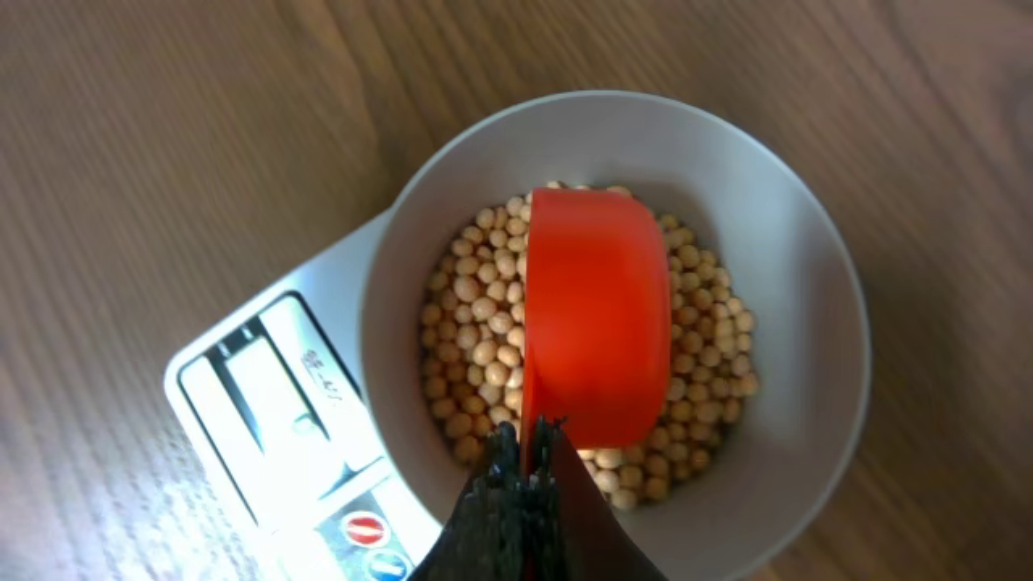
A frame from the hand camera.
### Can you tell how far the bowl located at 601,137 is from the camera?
147 mm.

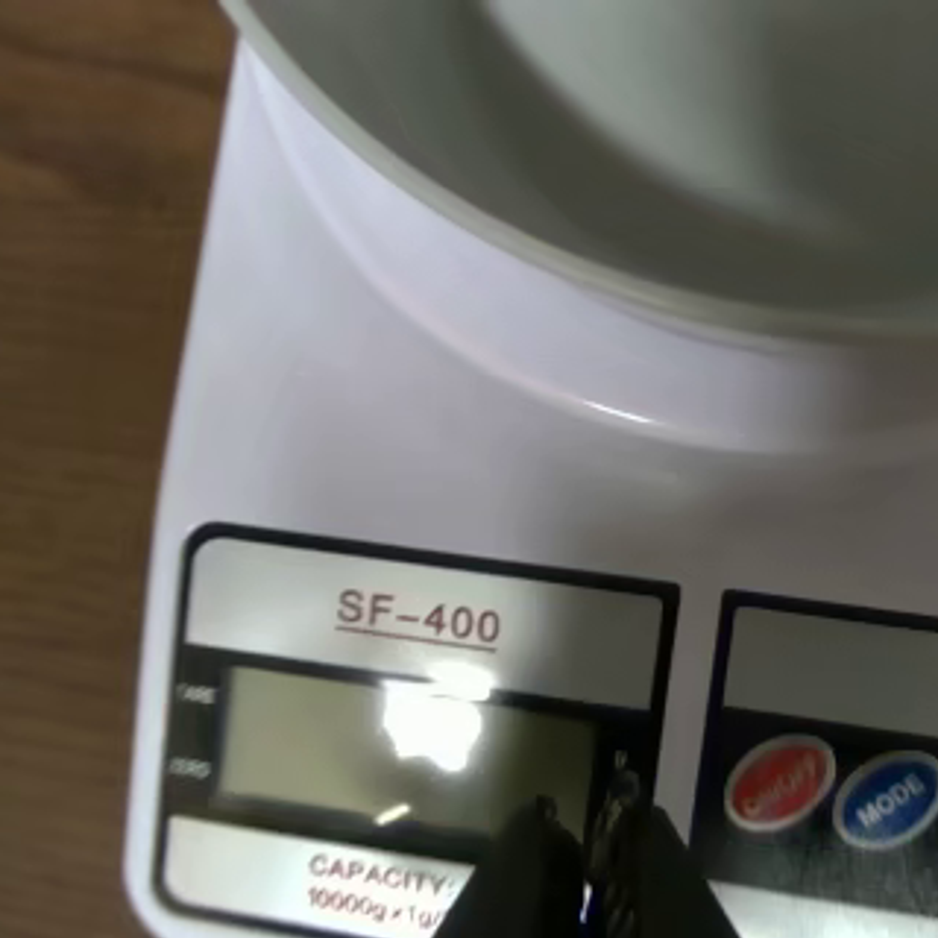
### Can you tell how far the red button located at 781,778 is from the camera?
124 mm.

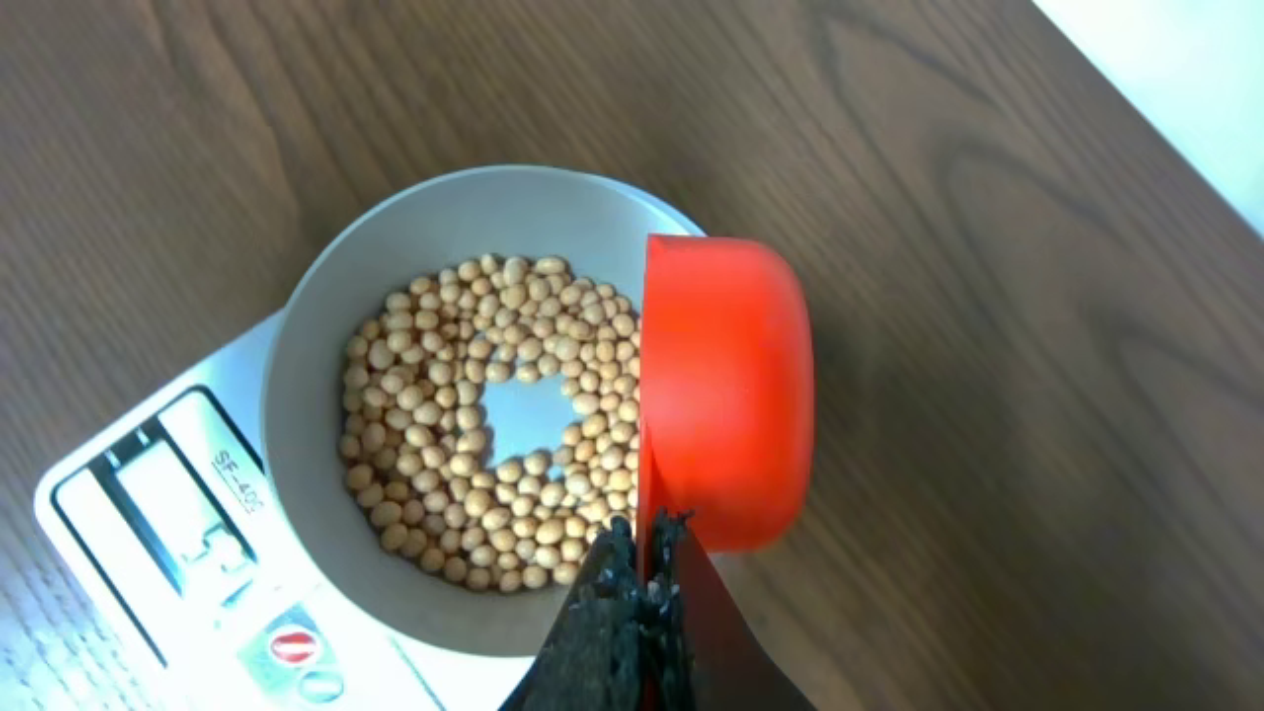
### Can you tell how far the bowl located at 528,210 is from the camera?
180 mm.

